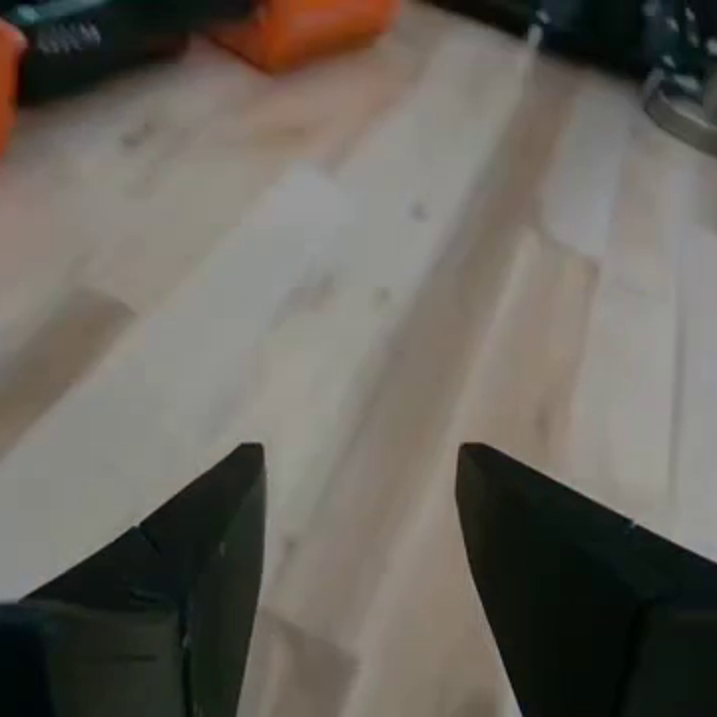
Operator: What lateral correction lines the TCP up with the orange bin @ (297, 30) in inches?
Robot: That's 0.7 in to the left.
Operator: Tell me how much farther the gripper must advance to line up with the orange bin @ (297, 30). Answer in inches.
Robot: 14.5 in ahead.
